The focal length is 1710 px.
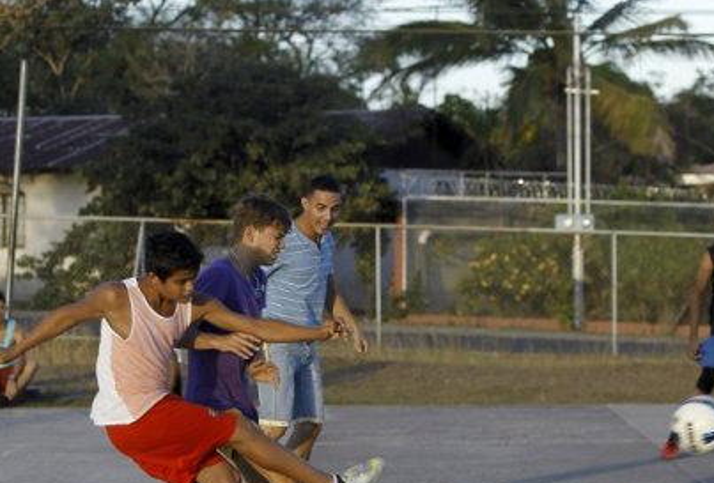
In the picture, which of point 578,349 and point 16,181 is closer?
point 16,181

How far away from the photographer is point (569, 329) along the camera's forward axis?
26.8 meters

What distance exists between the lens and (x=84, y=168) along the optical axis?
33.6 metres

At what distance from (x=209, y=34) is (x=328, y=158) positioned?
72.6 feet

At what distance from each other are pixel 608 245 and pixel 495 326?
2343 mm

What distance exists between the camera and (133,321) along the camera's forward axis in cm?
694

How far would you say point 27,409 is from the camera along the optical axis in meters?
16.0

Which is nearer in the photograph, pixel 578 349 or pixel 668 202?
pixel 578 349

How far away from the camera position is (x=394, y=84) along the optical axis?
44263 millimetres

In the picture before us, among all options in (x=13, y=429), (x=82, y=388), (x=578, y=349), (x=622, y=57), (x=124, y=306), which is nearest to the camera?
(x=124, y=306)

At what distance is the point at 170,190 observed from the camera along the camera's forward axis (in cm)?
3180

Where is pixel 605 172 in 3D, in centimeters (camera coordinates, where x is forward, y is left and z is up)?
(4625, -670, 187)

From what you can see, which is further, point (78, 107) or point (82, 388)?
point (78, 107)

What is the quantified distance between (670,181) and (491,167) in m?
4.97

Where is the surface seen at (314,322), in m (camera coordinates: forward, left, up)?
(9.11, 0.23, -0.43)

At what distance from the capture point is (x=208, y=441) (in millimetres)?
6946

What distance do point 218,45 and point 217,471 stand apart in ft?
152

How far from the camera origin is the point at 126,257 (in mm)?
24021

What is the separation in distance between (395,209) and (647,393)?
15.2m

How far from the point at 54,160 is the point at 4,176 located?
51.1 inches

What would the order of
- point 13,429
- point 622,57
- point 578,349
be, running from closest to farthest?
point 13,429 < point 578,349 < point 622,57

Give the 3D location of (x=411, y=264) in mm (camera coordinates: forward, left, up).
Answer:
(27880, -894, -375)

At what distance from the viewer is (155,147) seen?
105 ft
